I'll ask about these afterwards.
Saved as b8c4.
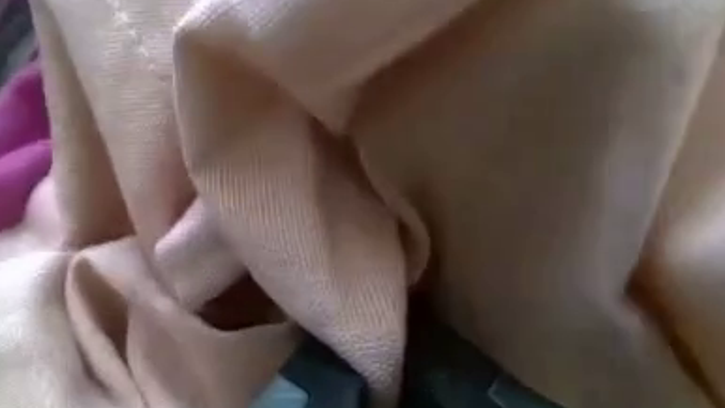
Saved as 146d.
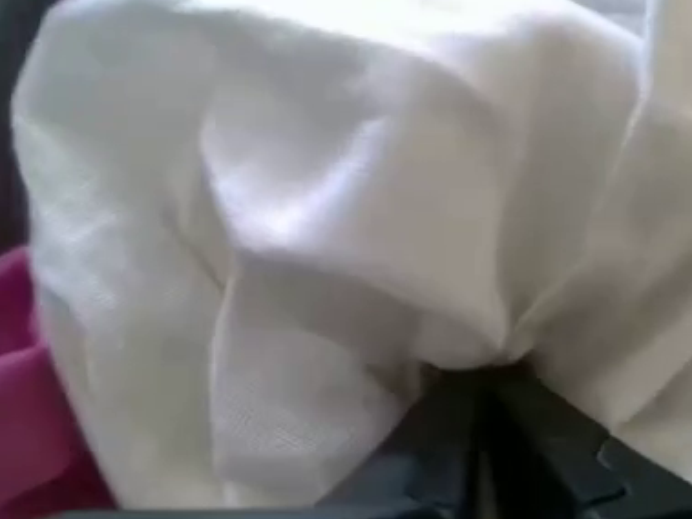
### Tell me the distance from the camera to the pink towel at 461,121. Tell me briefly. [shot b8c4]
About 4in from the camera.

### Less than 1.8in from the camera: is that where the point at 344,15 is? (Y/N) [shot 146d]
N

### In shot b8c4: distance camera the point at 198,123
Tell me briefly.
Depth: 3in.

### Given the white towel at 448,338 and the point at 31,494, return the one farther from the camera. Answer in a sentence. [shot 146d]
The point at 31,494 lies farther out.

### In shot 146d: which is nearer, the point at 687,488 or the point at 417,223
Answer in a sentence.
It's the point at 687,488.

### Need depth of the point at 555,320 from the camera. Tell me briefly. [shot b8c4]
Close to 4in.

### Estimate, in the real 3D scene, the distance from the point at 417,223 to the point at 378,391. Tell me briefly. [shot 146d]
Straight line: 1in.

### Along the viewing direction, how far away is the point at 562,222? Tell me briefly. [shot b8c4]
Maybe 3in.

